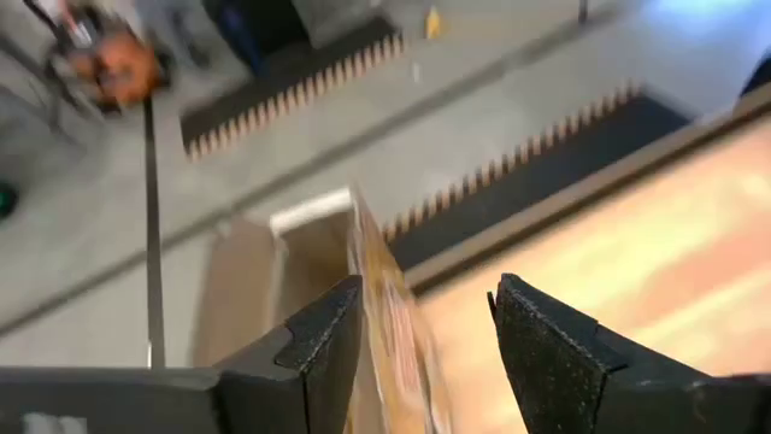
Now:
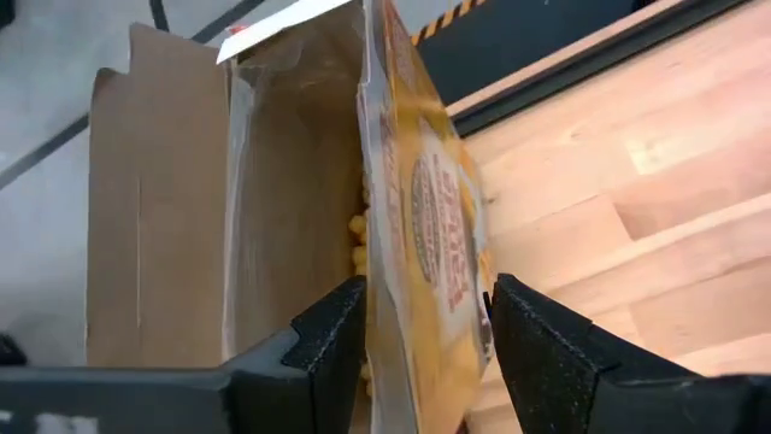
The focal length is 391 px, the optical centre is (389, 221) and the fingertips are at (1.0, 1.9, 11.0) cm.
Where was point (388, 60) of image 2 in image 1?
[365, 229]
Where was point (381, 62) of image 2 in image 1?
[361, 229]
